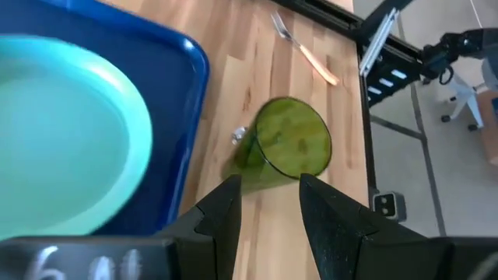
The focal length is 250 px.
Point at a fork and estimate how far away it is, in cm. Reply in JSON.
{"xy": [329, 77], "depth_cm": 54.9}
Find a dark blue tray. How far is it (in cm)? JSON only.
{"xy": [159, 57], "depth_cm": 40.9}
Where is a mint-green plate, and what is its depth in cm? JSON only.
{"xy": [76, 127], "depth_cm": 31.4}
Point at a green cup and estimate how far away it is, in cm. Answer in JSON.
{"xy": [284, 148], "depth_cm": 28.3}
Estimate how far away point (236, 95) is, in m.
0.444
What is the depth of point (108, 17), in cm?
38.7
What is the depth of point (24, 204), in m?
0.265
